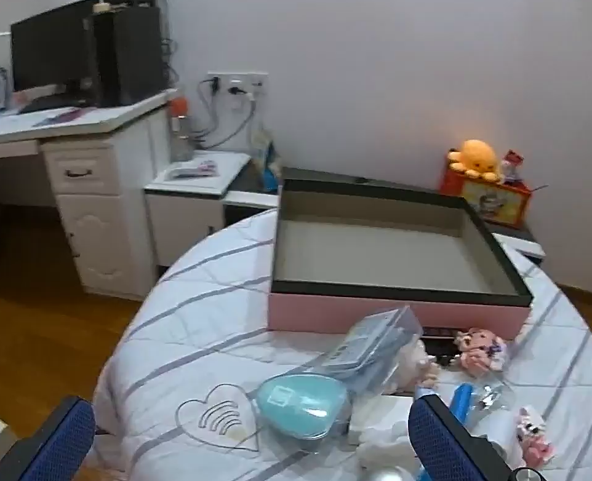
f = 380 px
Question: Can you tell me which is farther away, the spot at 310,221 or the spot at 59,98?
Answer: The spot at 59,98

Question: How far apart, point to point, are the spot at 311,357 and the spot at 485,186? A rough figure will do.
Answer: About 1.2 m

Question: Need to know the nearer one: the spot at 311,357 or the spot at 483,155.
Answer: The spot at 311,357

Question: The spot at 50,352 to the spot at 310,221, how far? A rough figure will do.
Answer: About 1.1 m

